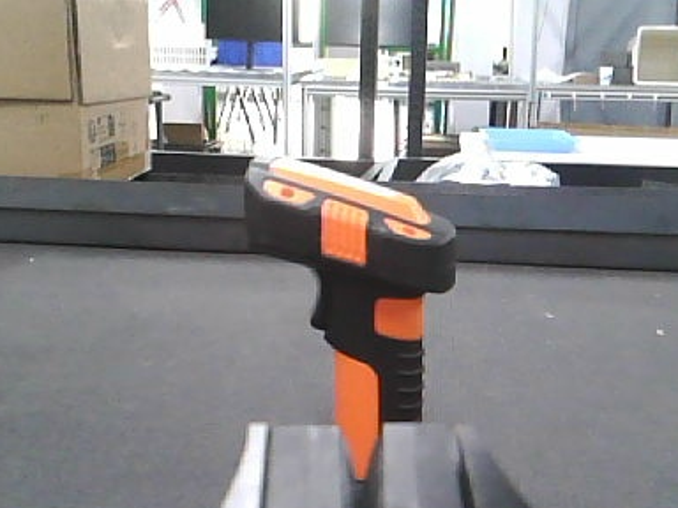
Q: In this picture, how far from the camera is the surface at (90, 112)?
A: 106.3 cm
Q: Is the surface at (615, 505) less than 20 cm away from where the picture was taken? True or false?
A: False
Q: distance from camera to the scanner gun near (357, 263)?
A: 39.4 cm
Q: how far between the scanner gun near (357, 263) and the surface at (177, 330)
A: 38.6 cm
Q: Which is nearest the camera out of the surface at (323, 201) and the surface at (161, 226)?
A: The surface at (323, 201)
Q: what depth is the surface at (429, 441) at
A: 10.9 cm
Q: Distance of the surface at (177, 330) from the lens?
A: 74.7 cm
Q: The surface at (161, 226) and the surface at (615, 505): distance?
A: 66.4 cm
